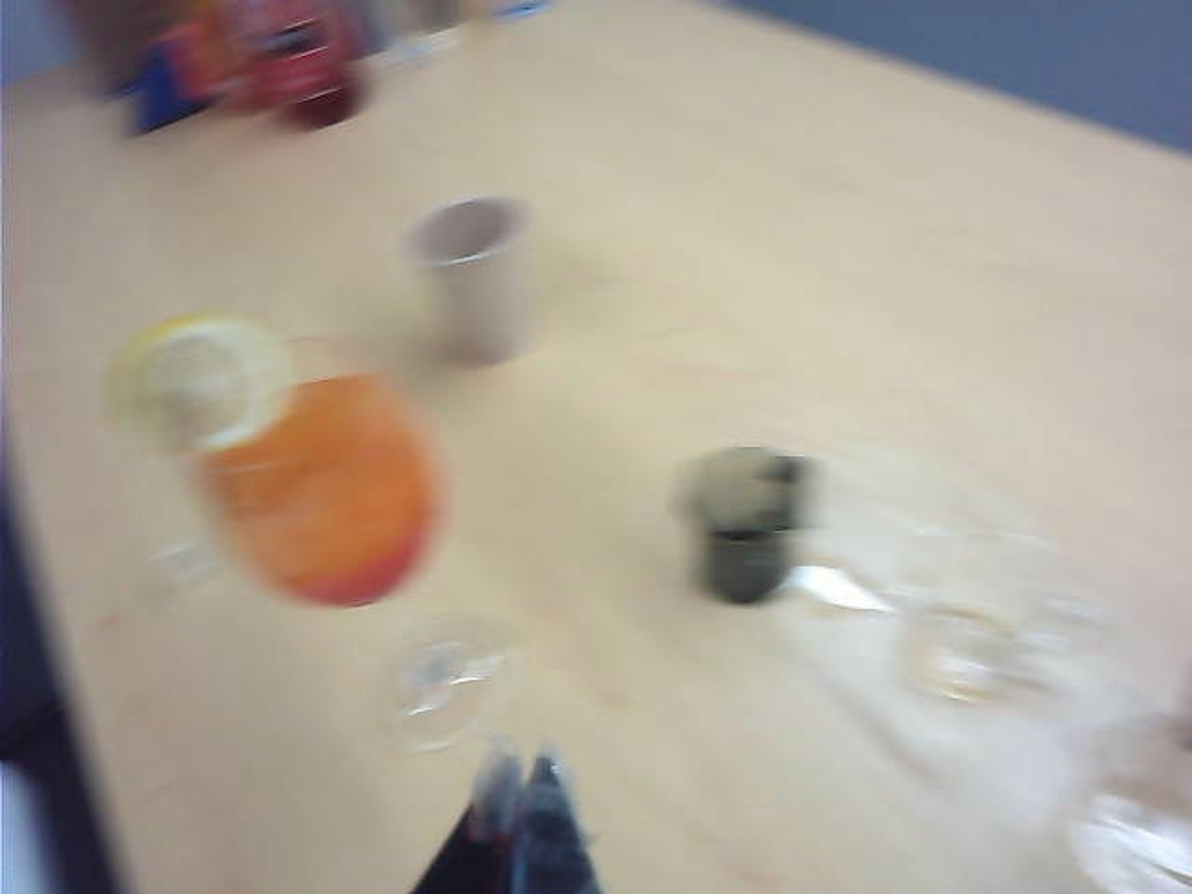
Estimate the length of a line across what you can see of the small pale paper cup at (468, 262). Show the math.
True span ≈ 10.9 cm
Edges: (466, 198), (472, 360)
Span in the image = √((472 - 466)² + (360 - 198)²) = 162 px
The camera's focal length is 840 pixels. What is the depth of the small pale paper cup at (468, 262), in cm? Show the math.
Depth = focal length · true span / span in the image = 840 · 10.9 / 162 = 56.5 cm
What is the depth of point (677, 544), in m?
0.465
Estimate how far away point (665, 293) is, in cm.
61.9
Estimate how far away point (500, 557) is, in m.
0.479
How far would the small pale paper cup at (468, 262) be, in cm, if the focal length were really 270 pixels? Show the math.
Depth = focal length · true span / span in the image = 270 · 10.9 / 162 = 18.2 cm
